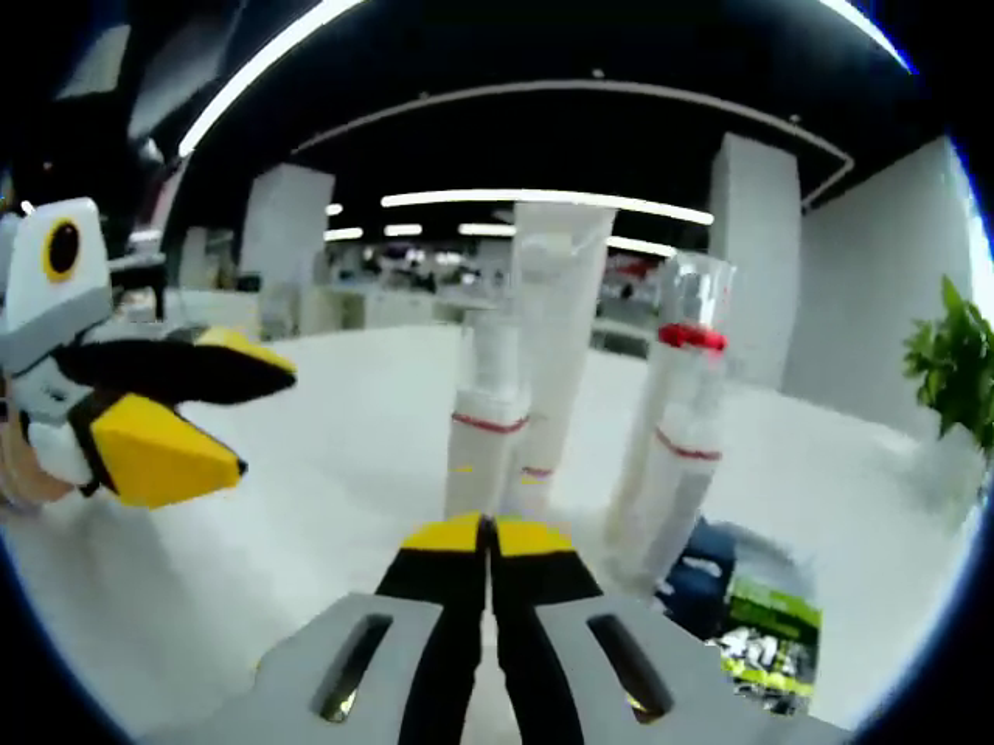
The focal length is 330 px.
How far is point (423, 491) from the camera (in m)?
0.215
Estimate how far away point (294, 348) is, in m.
0.548
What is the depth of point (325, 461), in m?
0.226
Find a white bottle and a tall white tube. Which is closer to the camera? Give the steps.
White bottle: pixel (488, 426), depth ≈ 12.8 cm
Tall white tube: pixel (561, 239), depth ≈ 16.7 cm
Compare the depths: 12.8 < 16.7
Closer: white bottle
